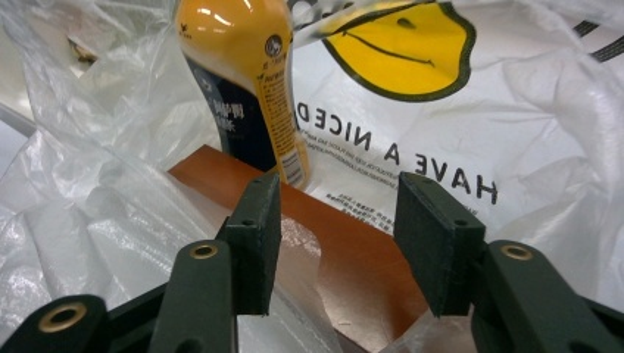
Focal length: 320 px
Where along the depth axis is pixel (427,121), counting from the camera?
1: 34 centimeters 2: 22 centimeters 3: 55 centimeters
Answer: 2
Where along the depth axis is pixel (331,287), counting from the camera?
1: 7 centimeters 2: 13 centimeters
Answer: 2
Where along the depth axis is the brown flat packet @ (353,258), counting from the camera?
1: 8 centimeters 2: 14 centimeters 3: 2 centimeters 4: 4 centimeters
Answer: 2
Where along the depth axis is pixel (417,36), counting from the camera?
1: 19 centimeters 2: 41 centimeters
Answer: 1
Where along the depth axis is pixel (471,303), counting from the camera?
1: 7 centimeters 2: 19 centimeters 3: 12 centimeters
Answer: 1
Where along the depth axis is pixel (361,122), counting from the camera?
1: 24 centimeters 2: 41 centimeters
Answer: 1
What's the depth to pixel (317,46)?
1: 23 centimeters 2: 43 centimeters
Answer: 1
Pixel (321,178) — depth?
1: 13 centimeters 2: 45 centimeters 3: 24 centimeters
Answer: 3
